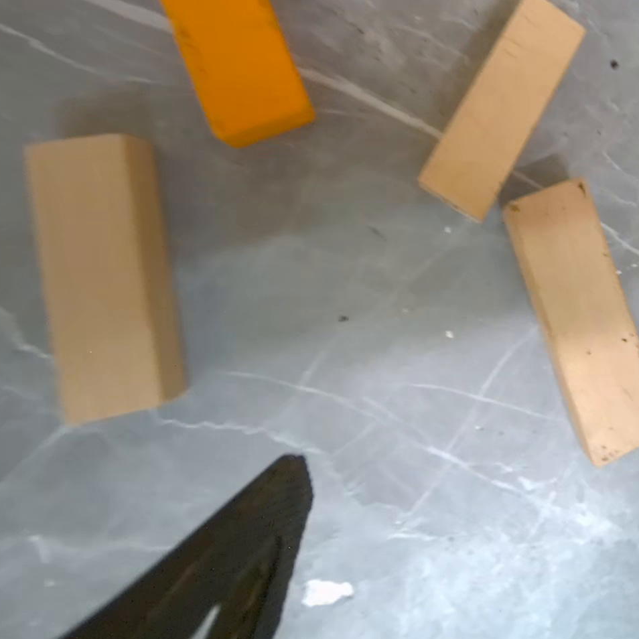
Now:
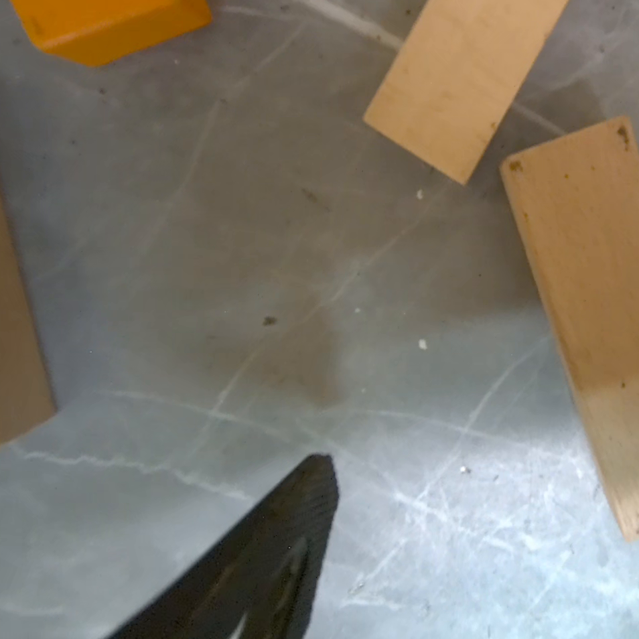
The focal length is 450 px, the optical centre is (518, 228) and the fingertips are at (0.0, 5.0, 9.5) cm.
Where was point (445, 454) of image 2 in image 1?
[465, 416]
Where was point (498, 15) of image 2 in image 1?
[502, 115]
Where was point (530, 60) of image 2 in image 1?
[522, 142]
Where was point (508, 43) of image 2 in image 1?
[508, 131]
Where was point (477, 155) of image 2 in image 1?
[490, 202]
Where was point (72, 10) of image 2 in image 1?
[242, 113]
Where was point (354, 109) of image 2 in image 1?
[408, 173]
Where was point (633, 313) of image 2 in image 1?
[592, 303]
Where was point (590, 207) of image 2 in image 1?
[562, 234]
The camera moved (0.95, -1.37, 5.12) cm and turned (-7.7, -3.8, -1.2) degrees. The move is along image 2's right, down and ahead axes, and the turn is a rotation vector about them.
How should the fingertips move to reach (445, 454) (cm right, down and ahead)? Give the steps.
In image 1: (465, 416)
Lens distortion: small
Corrected for the turn = (465, 416) rotated by (7.7, 3.8, 1.2) degrees = (494, 347)
Shift in y = 347 - 454 = -107 px
Pixels from centre = 347 - 228 = 119 px
Depth = (focal length * move down - pixels from centre * move ahead) / shift = (450 * (-1.37) - 119 * 5.12) / (-107) = (-616.5 - 609.28) / (-107) = -1225.78 / (-107) = 11.5 cm
Right of the camera: about -1.9 cm
Down from the camera: about 5.4 cm
Offset = (right, down, depth) - fingertips = (-1.9, 5.4, 11.5) - (0.0, 5.0, 9.5) = (-1.9, 0.4, 2.0) cm
Would the fingertips close on that exact spot? no
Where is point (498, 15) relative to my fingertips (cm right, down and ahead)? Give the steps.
In image 1: (502, 115)
Lens distortion: small
Corrected for the turn = (502, 115) rotated by (7.7, 3.8, 1.2) degrees = (535, 48)
Shift in x = 535 - 498 = 37 px
Pixels from centre = 535 - 518 = 17 px
Depth = (focal length * move right - pixels from centre * move ahead) / shift = (450 * 0.95 - 17 * 5.12) / 37 = (427.5 - 87.04) / 37 = 340.46 / 37 = 9.2 cm
Right of the camera: about -0.4 cm
Down from the camera: about -4.1 cm
Offset = (right, down, depth) - fingertips = (-0.4, -4.1, 9.2) - (0.0, 5.0, 9.5) = (-0.4, -9.1, -0.3) cm
Would the fingertips close on that exact spot? no
